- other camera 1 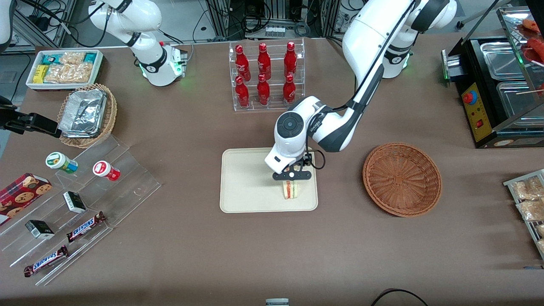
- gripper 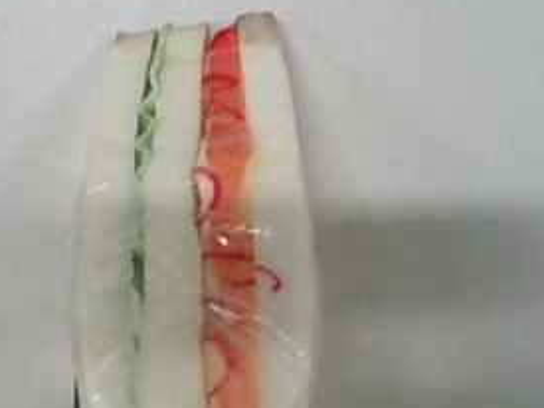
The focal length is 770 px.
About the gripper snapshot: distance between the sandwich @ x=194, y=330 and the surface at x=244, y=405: 1.9 centimeters
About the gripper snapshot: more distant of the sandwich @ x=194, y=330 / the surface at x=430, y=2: the surface at x=430, y=2
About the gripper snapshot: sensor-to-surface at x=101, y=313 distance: 15.9 centimeters
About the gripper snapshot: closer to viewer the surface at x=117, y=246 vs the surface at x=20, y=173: the surface at x=117, y=246
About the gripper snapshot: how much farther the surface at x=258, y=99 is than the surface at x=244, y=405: 4.5 centimeters
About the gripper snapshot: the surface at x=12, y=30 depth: 21.9 centimeters
